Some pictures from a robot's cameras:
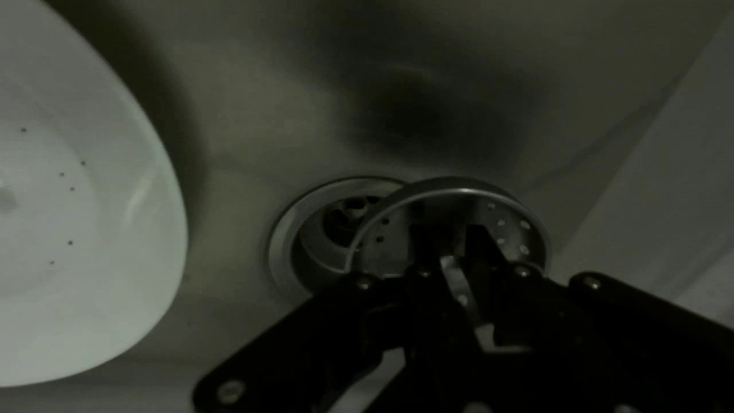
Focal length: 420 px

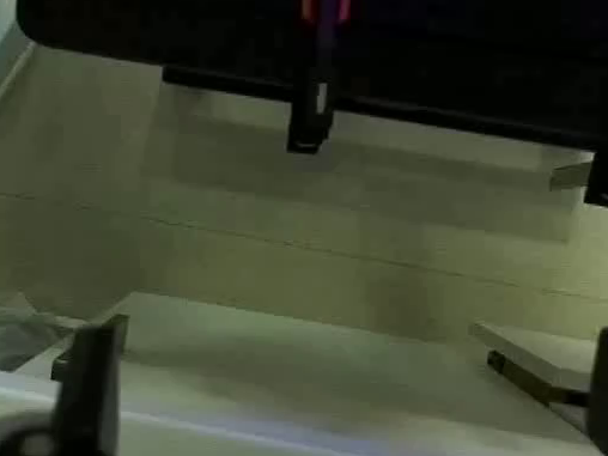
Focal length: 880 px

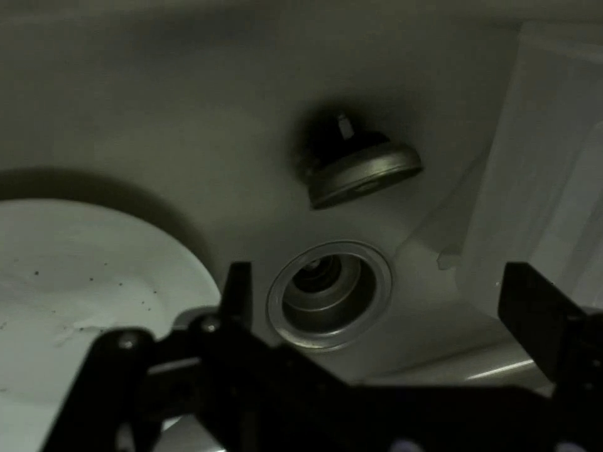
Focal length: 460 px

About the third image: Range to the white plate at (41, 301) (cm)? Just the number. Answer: 30.9
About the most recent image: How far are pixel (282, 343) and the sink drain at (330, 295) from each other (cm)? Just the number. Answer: 6.0
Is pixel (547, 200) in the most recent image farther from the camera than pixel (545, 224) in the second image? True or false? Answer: false
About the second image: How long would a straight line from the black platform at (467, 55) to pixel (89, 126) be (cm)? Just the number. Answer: 88.4
